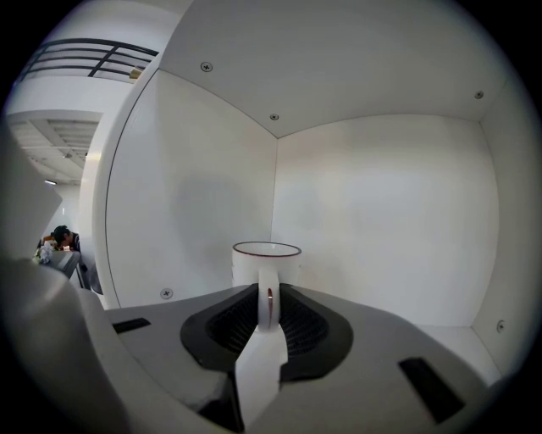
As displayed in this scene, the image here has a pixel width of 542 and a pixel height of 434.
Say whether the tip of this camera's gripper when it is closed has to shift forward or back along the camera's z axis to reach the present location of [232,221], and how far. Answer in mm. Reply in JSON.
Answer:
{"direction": "forward", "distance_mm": 77}

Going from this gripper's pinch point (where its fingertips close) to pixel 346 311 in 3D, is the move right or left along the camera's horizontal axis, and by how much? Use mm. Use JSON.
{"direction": "right", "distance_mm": 49}

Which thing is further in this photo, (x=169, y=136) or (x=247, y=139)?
(x=247, y=139)

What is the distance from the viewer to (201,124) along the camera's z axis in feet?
0.428

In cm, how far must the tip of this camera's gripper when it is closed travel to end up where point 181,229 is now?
10.6

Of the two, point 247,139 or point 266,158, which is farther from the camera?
point 266,158

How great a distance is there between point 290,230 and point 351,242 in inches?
4.20

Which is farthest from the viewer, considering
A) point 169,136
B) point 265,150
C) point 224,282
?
point 265,150

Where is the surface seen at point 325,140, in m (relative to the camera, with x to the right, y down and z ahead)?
(0.094, -0.135, 0.191)

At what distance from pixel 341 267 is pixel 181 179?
245 millimetres

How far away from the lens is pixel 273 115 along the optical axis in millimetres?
182

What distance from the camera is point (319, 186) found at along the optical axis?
20.0 cm

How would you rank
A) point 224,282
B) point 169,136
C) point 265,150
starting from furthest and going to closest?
1. point 265,150
2. point 224,282
3. point 169,136

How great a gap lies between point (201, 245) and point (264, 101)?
0.224 meters

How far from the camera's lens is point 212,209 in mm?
158

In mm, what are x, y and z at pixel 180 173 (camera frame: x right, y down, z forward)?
(-102, -51, 122)

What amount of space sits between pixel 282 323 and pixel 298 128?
28.9 centimetres

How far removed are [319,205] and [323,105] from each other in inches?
6.21

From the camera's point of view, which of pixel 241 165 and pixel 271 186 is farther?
pixel 271 186

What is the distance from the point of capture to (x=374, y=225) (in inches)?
5.84

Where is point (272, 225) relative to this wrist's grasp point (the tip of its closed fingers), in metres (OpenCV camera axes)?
(0.009, -0.040, 0.151)

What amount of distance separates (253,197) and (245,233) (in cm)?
6.2

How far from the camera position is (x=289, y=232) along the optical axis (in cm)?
23.3

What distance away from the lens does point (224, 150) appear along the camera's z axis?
0.534 ft

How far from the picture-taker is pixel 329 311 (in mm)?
58

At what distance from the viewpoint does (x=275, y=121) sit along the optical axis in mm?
198

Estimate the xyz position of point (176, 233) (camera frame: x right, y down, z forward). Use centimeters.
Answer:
(-10.6, 1.7, 12.3)
